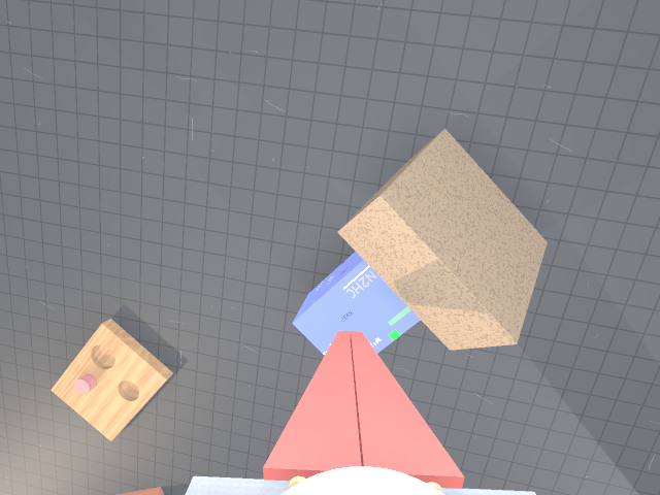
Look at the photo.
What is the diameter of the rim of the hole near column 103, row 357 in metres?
~0.024 metres
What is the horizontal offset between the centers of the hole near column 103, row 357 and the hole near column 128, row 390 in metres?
~0.039 metres
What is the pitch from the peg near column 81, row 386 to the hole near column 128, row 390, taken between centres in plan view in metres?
~0.039 metres
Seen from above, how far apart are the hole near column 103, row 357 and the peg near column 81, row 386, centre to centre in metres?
~0.032 metres
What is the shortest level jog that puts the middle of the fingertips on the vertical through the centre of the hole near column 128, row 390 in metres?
~0.230 metres
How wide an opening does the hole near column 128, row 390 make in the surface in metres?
~0.021 metres
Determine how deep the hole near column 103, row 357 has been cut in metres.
~0.004 metres
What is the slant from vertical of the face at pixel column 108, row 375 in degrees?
~90°
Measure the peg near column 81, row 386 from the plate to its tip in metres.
~0.008 metres
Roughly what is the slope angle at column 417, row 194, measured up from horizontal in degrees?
~47°
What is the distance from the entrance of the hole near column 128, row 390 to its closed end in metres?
~0.005 metres
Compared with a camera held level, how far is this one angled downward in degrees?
~76°
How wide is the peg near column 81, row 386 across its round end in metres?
~0.015 metres
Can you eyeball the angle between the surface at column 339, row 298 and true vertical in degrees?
~90°
